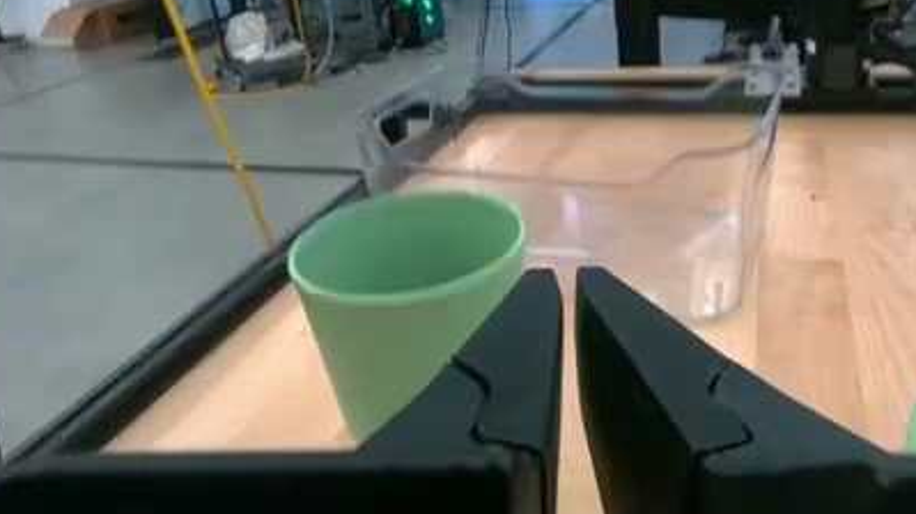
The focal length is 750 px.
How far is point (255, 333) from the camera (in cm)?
45.3
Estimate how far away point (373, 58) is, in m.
4.862
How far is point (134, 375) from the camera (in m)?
0.397
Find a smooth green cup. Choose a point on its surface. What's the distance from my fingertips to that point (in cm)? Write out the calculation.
Where the fingertips would meet: at (559, 293), depth ~ 11.0 cm
Smooth green cup: at (409, 262), depth ~ 31.6 cm
Ahead = object depth - fingertip depth = 31.6 - 11.0 = 20.6 cm
Right of the fingertips ~ -4.4 cm
Down from the fingertips ~ 2.3 cm
Total distance = sqrt(ahead**2 + right**2 + down**2) = sqrt(20.6**2 + (-4.4)**2 + 2.3**2) = 21.2 cm
